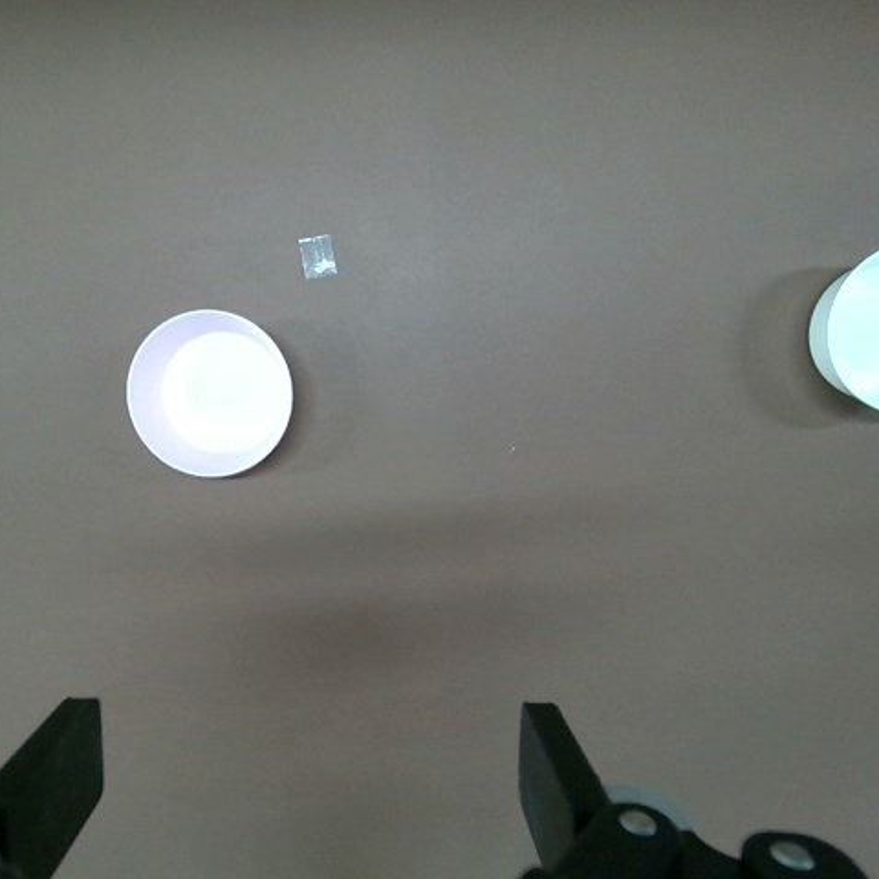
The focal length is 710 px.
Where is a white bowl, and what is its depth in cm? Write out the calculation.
Location: (209, 383)
Opposite edges: (209, 310), (209, 477)
Span in the image = 477 - 310 = 167 px
Physical span ~ 12.3 cm
Distance = focal length * physical span / span in the image = 710 * 12.3 / 167 = 52.3 cm
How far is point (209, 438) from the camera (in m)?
0.545
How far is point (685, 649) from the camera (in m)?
0.549
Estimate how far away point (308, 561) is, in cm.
55.4
